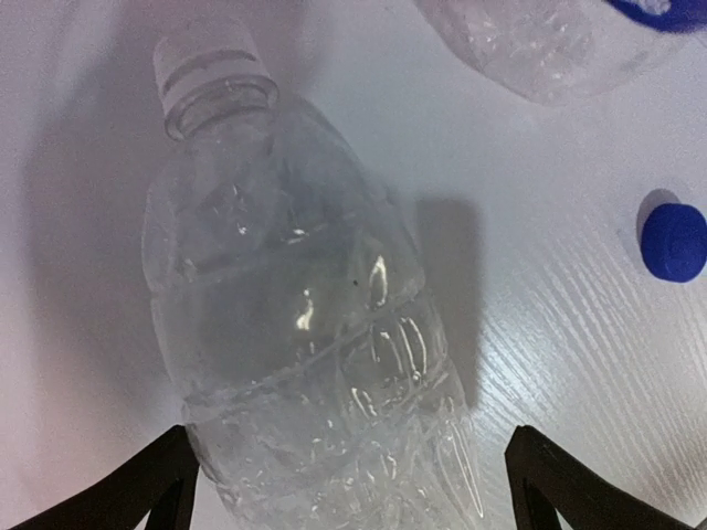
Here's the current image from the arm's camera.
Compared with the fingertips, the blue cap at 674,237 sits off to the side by 4.7 inches right.
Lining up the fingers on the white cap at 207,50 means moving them 2.1 inches left and 4.2 inches up.
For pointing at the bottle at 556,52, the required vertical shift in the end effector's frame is up.
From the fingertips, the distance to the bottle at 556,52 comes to 5.8 inches.
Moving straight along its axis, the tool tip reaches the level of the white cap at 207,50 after 3.0 inches.
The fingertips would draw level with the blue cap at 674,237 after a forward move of 1.4 inches.
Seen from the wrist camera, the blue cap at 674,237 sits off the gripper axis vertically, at 2.0 inches up.
